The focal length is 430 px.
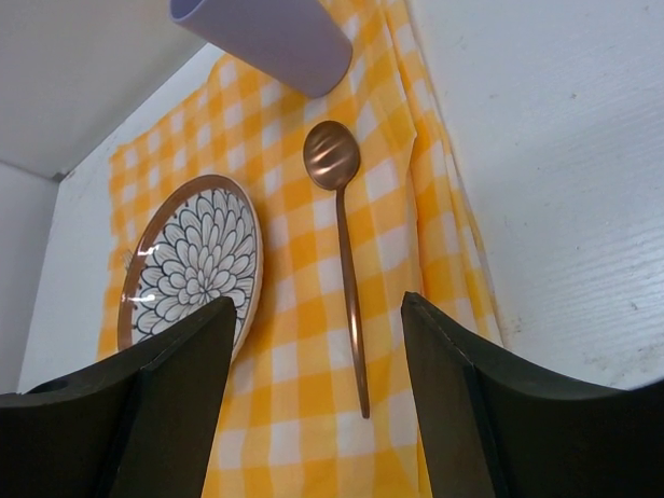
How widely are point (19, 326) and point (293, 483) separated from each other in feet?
2.341

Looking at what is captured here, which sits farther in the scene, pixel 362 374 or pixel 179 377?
pixel 362 374

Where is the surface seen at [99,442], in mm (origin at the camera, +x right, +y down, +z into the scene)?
(-35, 29, 64)

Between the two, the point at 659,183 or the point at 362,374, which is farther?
the point at 362,374

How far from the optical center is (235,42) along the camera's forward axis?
30.1 centimetres

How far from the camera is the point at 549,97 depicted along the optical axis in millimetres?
242

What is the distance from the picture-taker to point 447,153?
10.47 inches

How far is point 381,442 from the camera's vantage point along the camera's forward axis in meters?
0.233

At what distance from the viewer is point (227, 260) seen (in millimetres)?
378

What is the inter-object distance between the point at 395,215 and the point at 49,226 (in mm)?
749

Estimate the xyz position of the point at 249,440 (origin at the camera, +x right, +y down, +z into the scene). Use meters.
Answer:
(-0.057, 0.132, 0.293)

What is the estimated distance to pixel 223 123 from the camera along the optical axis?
0.437 metres

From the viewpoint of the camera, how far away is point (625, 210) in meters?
0.203

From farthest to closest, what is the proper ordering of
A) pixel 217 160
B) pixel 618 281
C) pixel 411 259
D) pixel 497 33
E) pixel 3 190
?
pixel 3 190, pixel 217 160, pixel 497 33, pixel 411 259, pixel 618 281

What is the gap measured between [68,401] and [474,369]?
68 millimetres

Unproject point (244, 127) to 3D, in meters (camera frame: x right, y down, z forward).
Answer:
(-0.086, -0.119, 0.418)

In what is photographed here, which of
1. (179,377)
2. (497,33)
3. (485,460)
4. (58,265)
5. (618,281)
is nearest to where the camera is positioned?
(485,460)

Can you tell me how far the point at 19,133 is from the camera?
72.7 cm

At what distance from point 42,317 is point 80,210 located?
0.178m

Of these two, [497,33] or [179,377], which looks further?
[497,33]

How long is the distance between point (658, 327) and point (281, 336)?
220mm

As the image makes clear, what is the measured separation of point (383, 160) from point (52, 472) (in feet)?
0.875

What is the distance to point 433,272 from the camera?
0.240 m
